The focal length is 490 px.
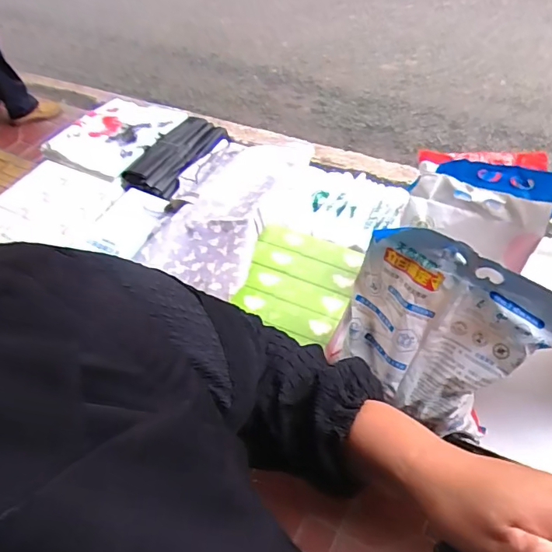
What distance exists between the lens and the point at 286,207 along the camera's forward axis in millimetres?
1196

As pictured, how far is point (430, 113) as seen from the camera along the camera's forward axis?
7.895ft

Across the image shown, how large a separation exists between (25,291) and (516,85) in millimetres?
2838

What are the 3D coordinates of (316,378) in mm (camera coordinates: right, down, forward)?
(32, 80, 388)

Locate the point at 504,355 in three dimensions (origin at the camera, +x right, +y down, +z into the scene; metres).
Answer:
(0.362, 0.126, 0.780)

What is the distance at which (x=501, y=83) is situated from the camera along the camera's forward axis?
2510mm

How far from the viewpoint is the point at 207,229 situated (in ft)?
3.627

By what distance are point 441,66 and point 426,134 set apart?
430 mm

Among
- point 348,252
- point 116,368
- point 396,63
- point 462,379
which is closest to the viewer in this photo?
point 116,368

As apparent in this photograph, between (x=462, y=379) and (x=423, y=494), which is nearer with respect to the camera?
(x=423, y=494)

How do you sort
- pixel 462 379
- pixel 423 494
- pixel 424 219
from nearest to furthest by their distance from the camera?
pixel 423 494 < pixel 462 379 < pixel 424 219

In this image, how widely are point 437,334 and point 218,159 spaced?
759mm

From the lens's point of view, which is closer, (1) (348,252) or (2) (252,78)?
(1) (348,252)

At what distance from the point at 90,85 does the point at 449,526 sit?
2686 mm

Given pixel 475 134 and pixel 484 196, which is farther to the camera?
pixel 475 134

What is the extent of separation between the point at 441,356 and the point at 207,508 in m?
0.675

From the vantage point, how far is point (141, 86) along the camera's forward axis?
2451 millimetres

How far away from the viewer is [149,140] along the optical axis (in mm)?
1384

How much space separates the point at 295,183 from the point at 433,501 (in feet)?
3.293

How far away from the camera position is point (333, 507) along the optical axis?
133.1 cm

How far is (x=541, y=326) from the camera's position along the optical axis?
2.454 ft

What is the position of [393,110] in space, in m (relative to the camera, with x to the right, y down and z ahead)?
(0.561, -0.787, 2.350)

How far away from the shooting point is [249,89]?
2426 millimetres
